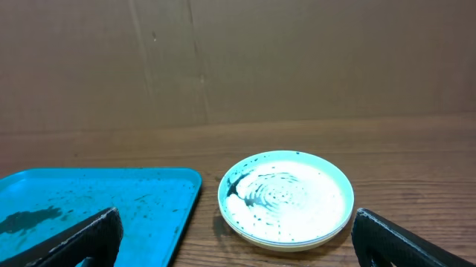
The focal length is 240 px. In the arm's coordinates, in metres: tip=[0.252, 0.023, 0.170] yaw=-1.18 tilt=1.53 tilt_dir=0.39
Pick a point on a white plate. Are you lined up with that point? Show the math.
White plate: pixel (286, 193)
Where the gripper would land, going straight down: below the image
Error right in the image ≈ 0.055 m
Error up in the image ≈ 0.205 m
Image right, in the arm's axes = (cos(yaw), sin(yaw)) = (cos(-1.18), sin(-1.18)) = (0.381, -0.925)
Image up, in the arm's axes = (-sin(yaw), cos(yaw)) = (0.925, 0.381)
Move = error right * image right + error up * image up = 0.055 * (0.381, -0.925) + 0.205 * (0.925, 0.381) = (0.211, 0.027) m
Target = tip + move = (0.252, 0.023) + (0.211, 0.027) = (0.463, 0.050) m
Distance to move = sqrt(0.211^2 + 0.027^2) = 0.213 m
Lined up (within 0.02 m)? 0.213 >= 0.02, so no
